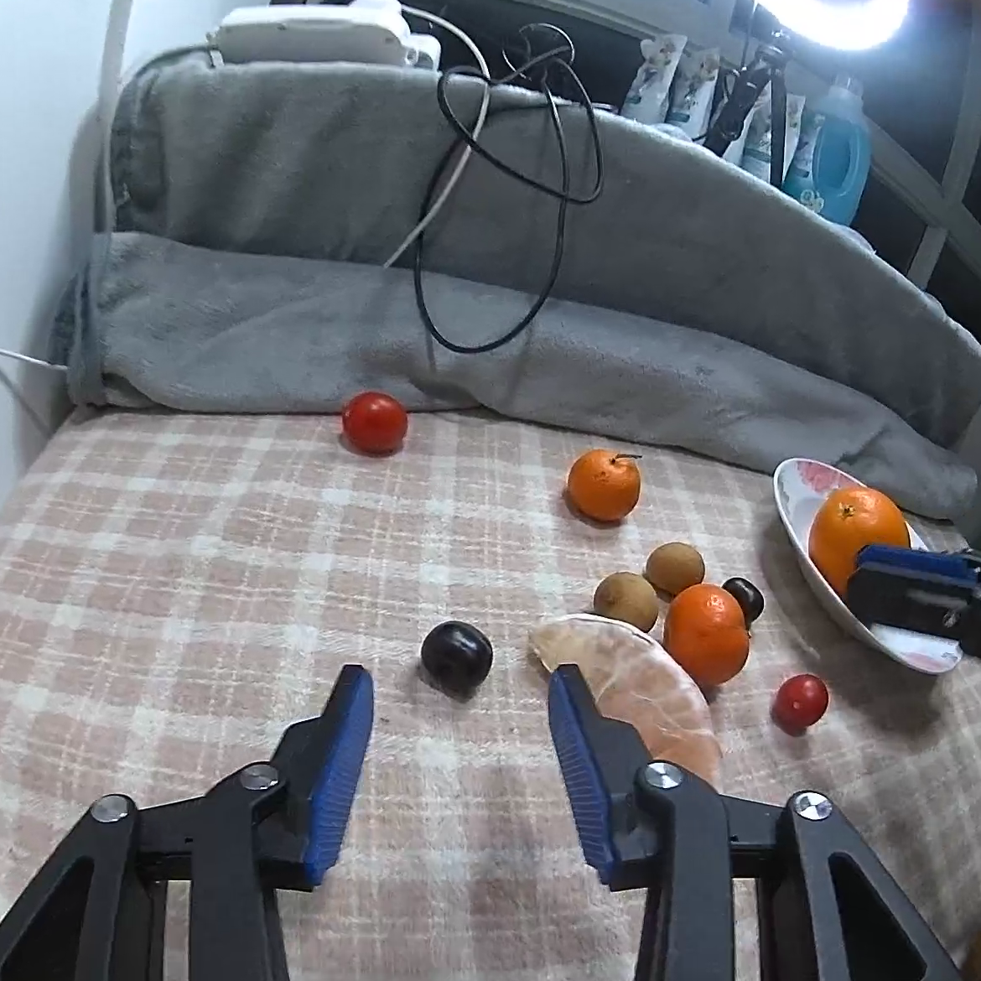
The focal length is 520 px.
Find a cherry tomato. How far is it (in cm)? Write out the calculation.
Position in the image: (371, 417)
Endpoints: (342, 423), (407, 423)
Span in pixels = 407 - 342 = 65 px
True span ~ 3.2 cm
Depth = focal length * true span / span in pixels = 520 * 3.2 / 65 = 25.6 cm
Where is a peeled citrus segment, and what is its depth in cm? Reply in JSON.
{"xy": [636, 682], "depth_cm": 17.1}
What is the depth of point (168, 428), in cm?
24.2
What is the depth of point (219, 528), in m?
0.204
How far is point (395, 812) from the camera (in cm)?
14.0
